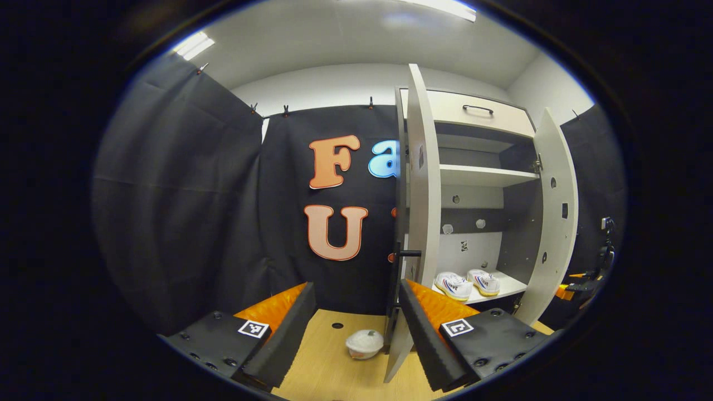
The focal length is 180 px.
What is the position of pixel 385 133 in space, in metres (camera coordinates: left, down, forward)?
(-0.159, -0.418, 0.906)

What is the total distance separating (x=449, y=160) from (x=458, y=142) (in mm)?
121

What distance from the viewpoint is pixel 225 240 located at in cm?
65.7

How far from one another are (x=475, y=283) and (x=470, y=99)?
756 millimetres

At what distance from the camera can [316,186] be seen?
895 mm

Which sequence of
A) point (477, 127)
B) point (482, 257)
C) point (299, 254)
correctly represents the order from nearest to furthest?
1. point (477, 127)
2. point (482, 257)
3. point (299, 254)

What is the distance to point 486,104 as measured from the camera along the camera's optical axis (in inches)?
16.84

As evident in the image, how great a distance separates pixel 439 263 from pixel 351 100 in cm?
126.8

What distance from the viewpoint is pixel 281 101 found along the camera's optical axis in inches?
46.88

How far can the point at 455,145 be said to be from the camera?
2.133 ft

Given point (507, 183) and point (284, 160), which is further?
point (284, 160)

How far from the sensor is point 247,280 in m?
0.699

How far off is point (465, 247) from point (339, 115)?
41.06 inches

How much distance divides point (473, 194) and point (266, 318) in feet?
2.707

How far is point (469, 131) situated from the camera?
0.488 m

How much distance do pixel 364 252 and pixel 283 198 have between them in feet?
1.721

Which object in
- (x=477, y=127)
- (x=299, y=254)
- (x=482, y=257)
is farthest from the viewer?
(x=299, y=254)

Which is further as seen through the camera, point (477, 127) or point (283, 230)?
point (283, 230)

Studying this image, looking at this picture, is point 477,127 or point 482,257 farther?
point 482,257

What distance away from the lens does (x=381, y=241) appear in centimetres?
83.1

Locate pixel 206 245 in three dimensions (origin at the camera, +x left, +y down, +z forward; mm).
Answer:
(635, 217, 537)

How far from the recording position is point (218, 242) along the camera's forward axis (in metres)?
0.604

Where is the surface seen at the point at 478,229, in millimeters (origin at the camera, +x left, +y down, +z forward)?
(-542, 145, 650)
